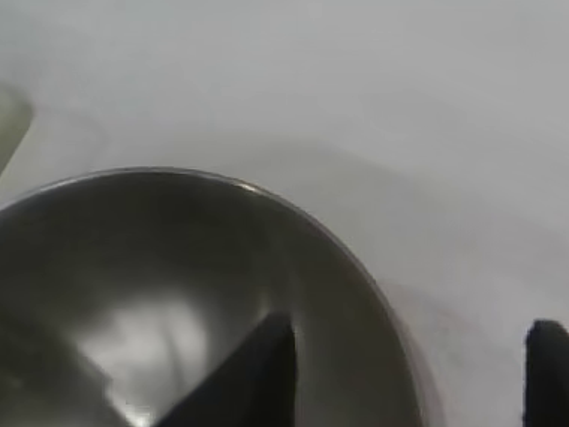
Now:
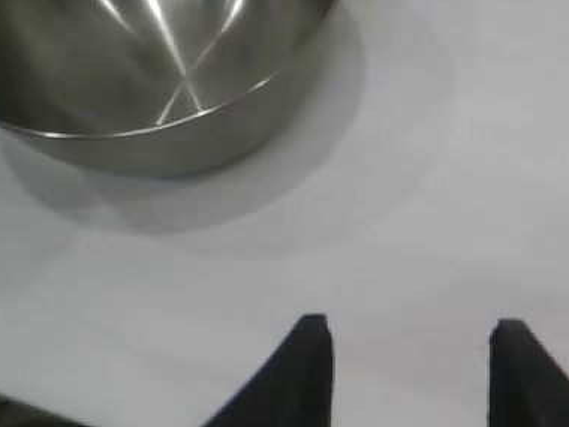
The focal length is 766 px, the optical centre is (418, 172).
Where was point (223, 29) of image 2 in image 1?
out of view
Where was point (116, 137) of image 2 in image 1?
out of view
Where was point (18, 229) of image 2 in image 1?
out of view
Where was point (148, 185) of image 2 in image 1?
out of view
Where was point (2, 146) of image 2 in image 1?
out of view
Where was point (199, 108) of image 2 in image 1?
out of view
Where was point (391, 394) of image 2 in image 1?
out of view
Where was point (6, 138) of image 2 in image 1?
out of view
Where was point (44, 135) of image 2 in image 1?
out of view
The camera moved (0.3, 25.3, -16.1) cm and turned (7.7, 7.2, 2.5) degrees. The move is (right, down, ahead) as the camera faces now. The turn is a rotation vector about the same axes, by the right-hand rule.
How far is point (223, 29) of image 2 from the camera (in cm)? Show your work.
Match in image 1: out of view, so can't triangulate
Estimated depth ~ 44.1 cm
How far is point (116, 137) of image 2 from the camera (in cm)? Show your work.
Match in image 1: out of view, so can't triangulate
Estimated depth ~ 30.8 cm
